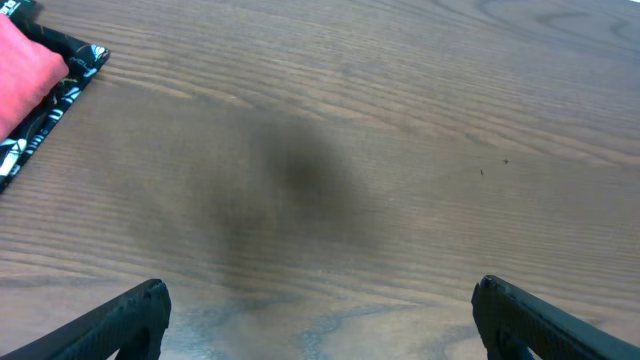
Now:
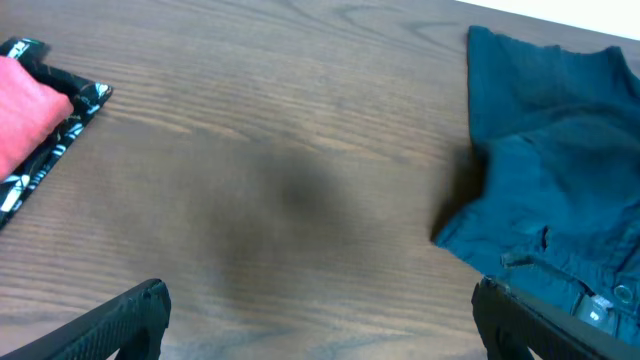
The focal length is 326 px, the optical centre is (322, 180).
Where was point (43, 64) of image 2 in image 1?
[36, 24]
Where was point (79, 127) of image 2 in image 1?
[76, 91]
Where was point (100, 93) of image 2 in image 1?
[96, 56]
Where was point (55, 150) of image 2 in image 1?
[52, 114]
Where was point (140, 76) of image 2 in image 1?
[138, 39]
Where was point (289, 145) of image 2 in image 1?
[293, 113]
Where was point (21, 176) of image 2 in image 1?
[17, 140]
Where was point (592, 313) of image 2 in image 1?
hidden
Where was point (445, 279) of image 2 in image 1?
[452, 251]
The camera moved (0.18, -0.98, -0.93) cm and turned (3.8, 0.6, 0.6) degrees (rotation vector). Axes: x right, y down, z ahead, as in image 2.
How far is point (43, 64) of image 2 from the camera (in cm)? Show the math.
In image 1: (36, 24)
Lens distortion: small
With the camera's turn undone = (36, 24) rotated by (-3.8, -0.6, -0.6) degrees = (37, 51)
Parallax in y = 51 − 64 = -13 px
Pixels from centre = 51 − 180 = -129 px
Depth = (focal length × move down − pixels from centre × move ahead) ÷ parallax = (326 × (-0.98) − (-129) × (-0.93)) ÷ (-13) = (-319.48 − 119.97) ÷ (-13) = -439.45 ÷ (-13) = 33.8 cm
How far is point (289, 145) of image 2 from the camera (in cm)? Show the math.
In image 1: (293, 113)
Lens distortion: small
With the camera's turn undone = (293, 113) rotated by (-3.8, -0.6, -0.6) degrees = (289, 136)
Parallax in y = 136 − 145 = -9 px, too small to triangulate
Estimated depth ≈ 35.8 cm
